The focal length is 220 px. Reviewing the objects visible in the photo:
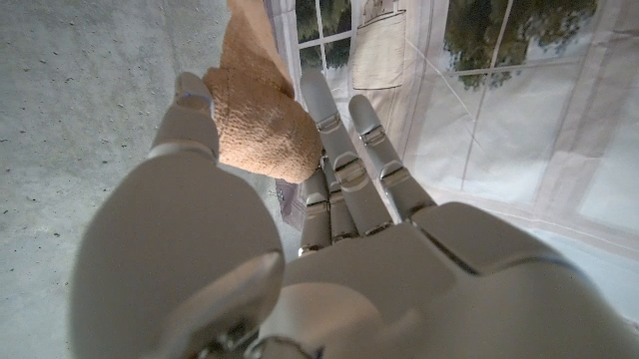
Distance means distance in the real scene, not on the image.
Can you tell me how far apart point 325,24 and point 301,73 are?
13.2 centimetres

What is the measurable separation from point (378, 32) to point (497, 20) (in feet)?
0.589

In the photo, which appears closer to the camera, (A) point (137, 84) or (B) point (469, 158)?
(B) point (469, 158)

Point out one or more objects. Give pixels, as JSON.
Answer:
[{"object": "arm wrap", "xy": [262, 112]}]

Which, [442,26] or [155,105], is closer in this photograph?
[442,26]

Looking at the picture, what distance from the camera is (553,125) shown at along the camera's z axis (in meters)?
0.252

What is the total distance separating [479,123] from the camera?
1.008 ft

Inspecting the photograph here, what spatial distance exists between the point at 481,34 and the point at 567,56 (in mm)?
99

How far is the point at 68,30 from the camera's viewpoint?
47.7cm

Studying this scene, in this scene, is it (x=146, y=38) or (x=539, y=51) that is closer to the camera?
(x=539, y=51)

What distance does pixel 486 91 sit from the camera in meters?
0.299

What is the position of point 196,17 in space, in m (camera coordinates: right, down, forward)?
(-0.343, -0.446, 0.644)

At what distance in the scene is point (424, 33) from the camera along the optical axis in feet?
1.184

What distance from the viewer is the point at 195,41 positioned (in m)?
0.657

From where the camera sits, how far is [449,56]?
1.106ft

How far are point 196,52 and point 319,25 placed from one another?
39.9cm

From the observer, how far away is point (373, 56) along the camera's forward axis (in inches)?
16.89

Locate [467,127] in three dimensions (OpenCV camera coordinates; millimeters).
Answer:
(220, -76, 319)
